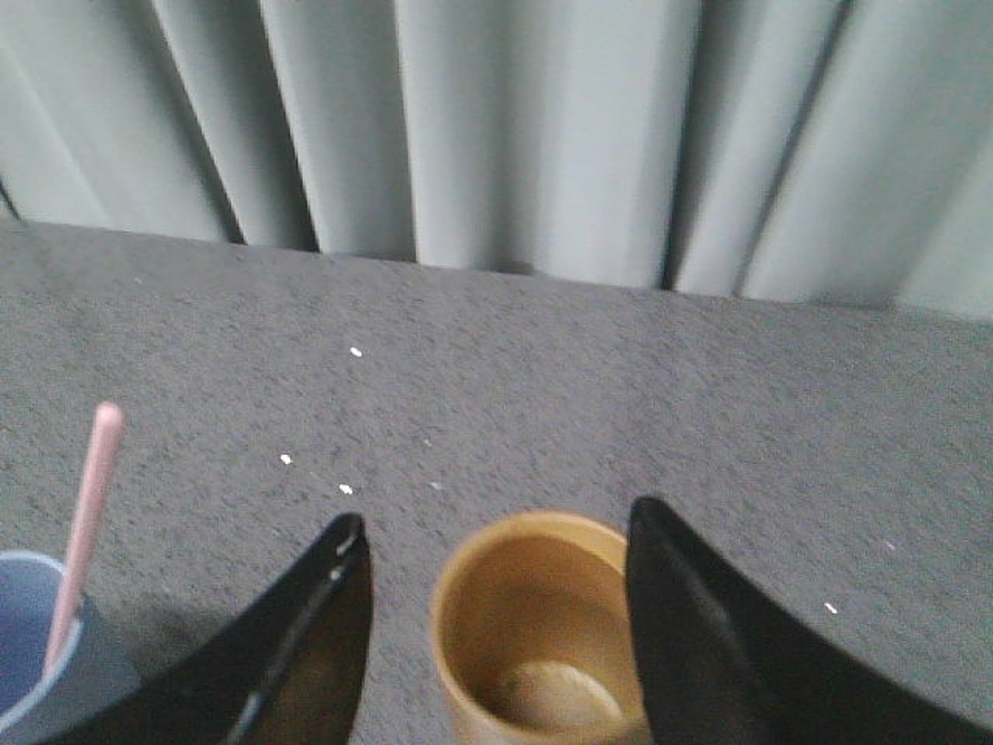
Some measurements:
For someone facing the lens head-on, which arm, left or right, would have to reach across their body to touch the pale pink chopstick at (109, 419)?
Left.

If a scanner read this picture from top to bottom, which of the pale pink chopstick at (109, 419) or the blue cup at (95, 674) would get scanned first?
The pale pink chopstick.

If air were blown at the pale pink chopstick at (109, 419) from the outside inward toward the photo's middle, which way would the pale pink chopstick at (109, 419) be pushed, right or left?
Right.

